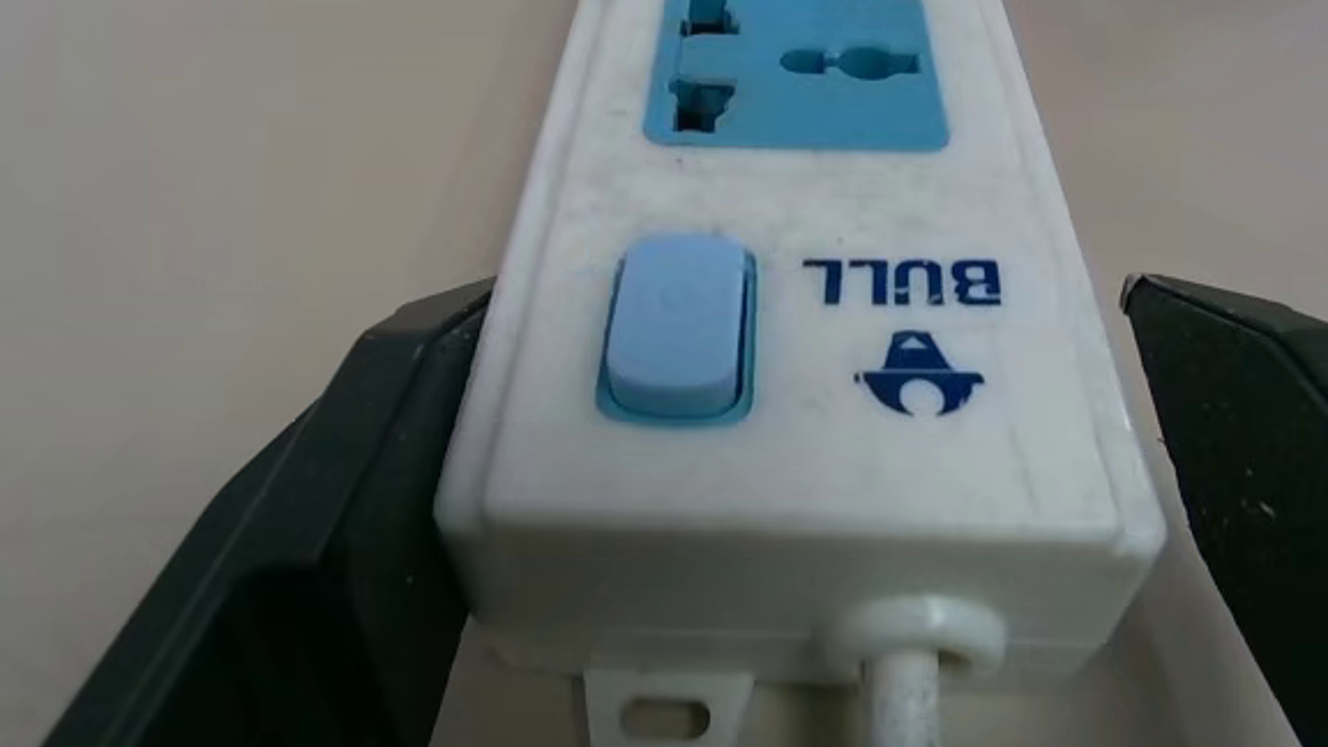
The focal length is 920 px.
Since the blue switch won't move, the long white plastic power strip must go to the left in the image to meet it.
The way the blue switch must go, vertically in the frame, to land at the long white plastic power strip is down.
